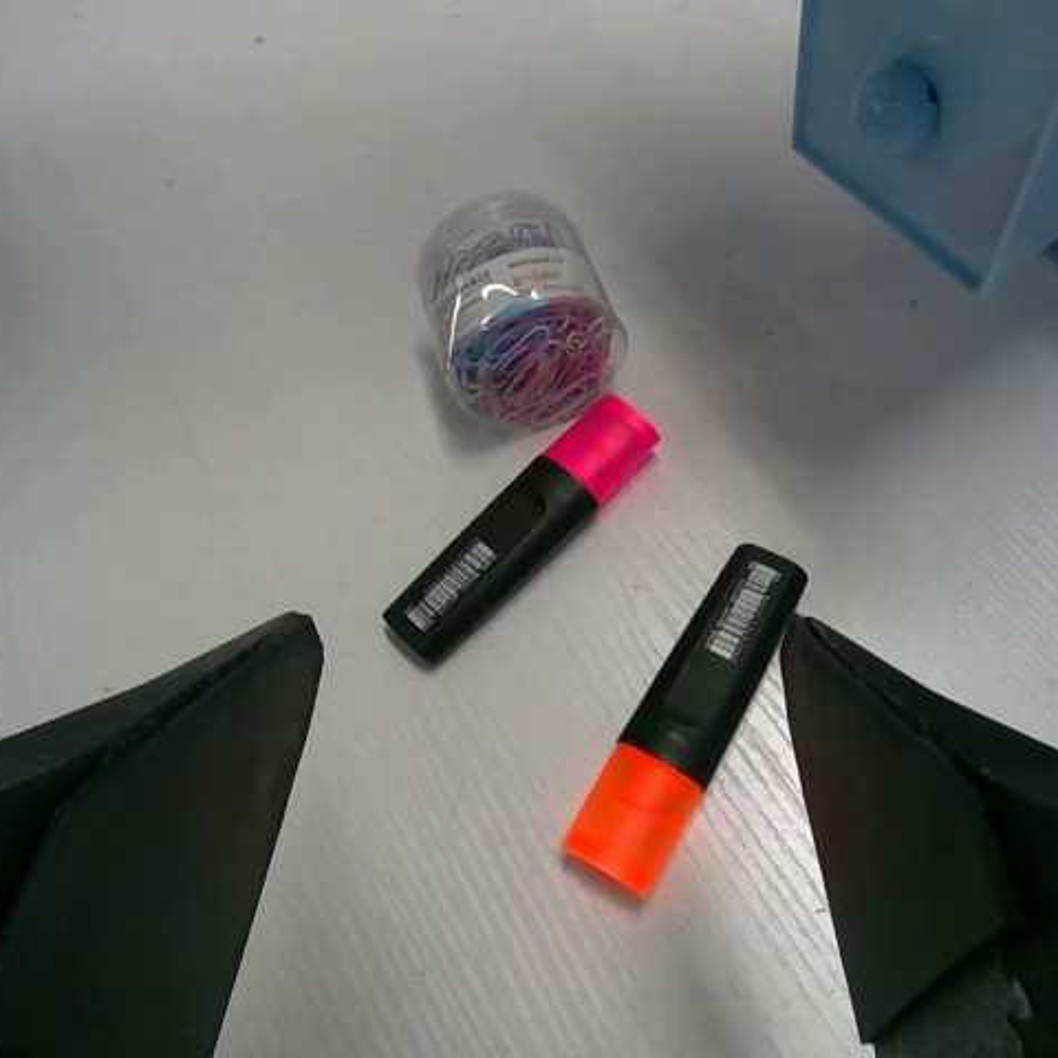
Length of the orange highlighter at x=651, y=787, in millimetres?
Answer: 104 mm
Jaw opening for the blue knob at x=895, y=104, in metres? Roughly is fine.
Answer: 0.02 m
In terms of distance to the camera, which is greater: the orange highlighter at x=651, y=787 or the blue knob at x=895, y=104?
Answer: The orange highlighter
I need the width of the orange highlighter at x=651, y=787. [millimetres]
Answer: 26 mm
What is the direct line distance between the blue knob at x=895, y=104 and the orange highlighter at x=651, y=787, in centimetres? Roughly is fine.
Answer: 17 cm
